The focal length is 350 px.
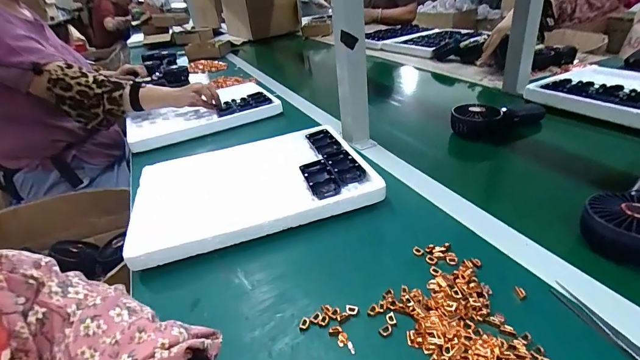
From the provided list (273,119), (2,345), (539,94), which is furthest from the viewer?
(273,119)

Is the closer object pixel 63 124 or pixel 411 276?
pixel 411 276

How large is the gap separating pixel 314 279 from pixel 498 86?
0.837 meters

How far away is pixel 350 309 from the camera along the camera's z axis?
0.348 m

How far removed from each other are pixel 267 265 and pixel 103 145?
1.172 m

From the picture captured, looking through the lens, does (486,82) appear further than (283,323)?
Yes

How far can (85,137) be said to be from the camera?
4.138ft

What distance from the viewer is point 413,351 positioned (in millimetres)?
309

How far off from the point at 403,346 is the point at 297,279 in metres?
0.136

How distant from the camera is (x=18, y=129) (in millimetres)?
1218

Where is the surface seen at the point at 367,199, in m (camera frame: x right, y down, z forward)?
(0.066, 0.028, 0.490)

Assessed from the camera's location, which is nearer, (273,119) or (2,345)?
(2,345)

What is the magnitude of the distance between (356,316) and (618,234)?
11.13 inches

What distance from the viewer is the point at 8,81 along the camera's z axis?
1.039 m

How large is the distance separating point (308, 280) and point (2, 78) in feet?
3.953

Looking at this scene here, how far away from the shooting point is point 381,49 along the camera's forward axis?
1605 mm

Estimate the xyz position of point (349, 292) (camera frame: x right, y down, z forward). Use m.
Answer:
(0.031, 0.117, 0.364)

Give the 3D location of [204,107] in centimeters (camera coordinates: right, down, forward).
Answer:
(-32.9, -20.8, 99.9)

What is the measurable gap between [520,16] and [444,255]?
719 mm

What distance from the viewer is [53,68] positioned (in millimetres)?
995

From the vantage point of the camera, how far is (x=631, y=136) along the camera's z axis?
2.097 ft

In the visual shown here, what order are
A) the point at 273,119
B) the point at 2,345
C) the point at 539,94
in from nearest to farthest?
the point at 2,345
the point at 539,94
the point at 273,119

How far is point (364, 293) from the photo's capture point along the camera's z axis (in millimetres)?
362
